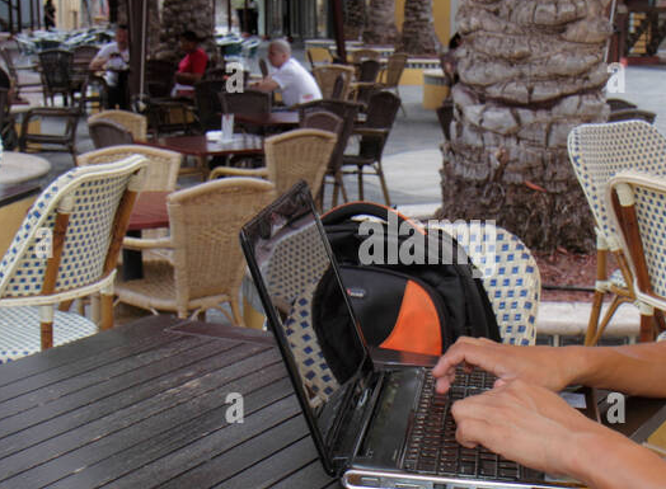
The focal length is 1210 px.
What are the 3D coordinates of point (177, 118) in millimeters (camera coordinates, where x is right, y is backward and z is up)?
(-1380, -11068, 1118)

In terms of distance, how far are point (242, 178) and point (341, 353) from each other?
271 centimetres

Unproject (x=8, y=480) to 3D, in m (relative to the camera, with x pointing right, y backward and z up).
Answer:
(-0.47, -1.79, -0.34)

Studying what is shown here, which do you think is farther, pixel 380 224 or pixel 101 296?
pixel 101 296

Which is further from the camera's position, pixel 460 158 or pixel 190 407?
pixel 460 158

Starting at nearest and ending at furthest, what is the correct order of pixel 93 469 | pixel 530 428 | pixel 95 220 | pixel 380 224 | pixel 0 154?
pixel 530 428
pixel 93 469
pixel 380 224
pixel 95 220
pixel 0 154

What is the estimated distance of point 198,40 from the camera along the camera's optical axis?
14.0 meters

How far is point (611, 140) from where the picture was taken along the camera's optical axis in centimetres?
487

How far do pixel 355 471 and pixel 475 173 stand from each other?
154 inches

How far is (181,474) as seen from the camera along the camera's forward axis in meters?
1.80

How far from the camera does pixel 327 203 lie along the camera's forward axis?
9543 mm

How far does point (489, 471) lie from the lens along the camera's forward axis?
1.70 m

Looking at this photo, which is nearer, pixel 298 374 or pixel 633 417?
pixel 298 374

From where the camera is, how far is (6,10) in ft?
158

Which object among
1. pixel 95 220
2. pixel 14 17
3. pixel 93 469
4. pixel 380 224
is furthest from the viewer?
pixel 14 17

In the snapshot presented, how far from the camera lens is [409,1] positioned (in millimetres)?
21836

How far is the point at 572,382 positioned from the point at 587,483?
0.51 m

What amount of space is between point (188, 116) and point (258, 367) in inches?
352

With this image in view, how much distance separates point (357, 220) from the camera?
8.51 ft

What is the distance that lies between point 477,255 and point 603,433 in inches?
58.7

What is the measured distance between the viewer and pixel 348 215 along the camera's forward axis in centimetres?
258

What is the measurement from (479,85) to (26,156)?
2.61 metres

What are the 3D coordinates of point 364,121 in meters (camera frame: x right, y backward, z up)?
(0.27, -10.20, 1.02)
